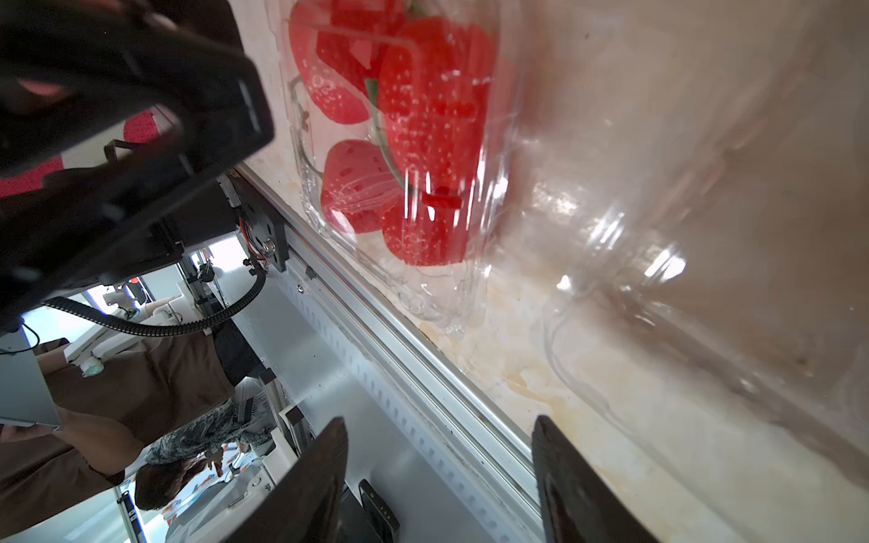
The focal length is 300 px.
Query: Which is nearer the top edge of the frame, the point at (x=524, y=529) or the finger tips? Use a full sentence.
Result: The finger tips are closer to the top edge than the point at (x=524, y=529).
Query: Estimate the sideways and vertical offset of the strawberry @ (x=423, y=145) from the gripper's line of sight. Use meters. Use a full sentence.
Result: The planar move that aligns the end effector with the strawberry @ (x=423, y=145) is 0.004m to the left and 0.077m up.
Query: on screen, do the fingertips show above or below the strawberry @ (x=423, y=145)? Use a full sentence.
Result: The fingertips appear below the strawberry @ (x=423, y=145) in the photo.
